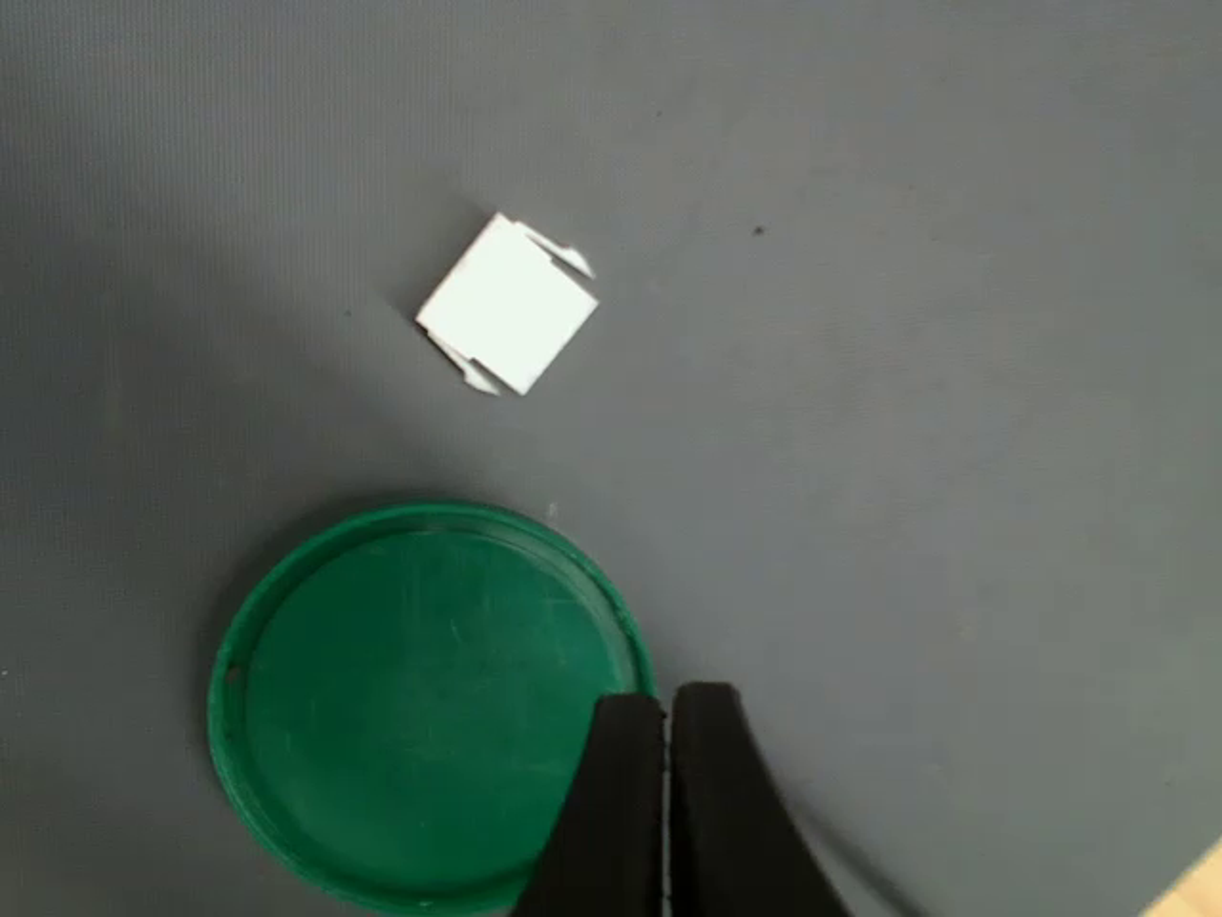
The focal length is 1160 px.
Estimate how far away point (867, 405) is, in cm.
23.4
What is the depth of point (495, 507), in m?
0.228
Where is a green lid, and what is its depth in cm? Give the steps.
Location: (409, 677)
Edge pixels: (297, 872), (532, 521)
Span in the image = sqrt((532 - 297)**2 + (872 - 521)**2) = 422 px
Real span ~ 8.4 cm
Depth = focal length * real span / span in the image = 1160 * 8.4 / 422 = 23.1 cm
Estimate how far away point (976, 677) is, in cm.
25.0
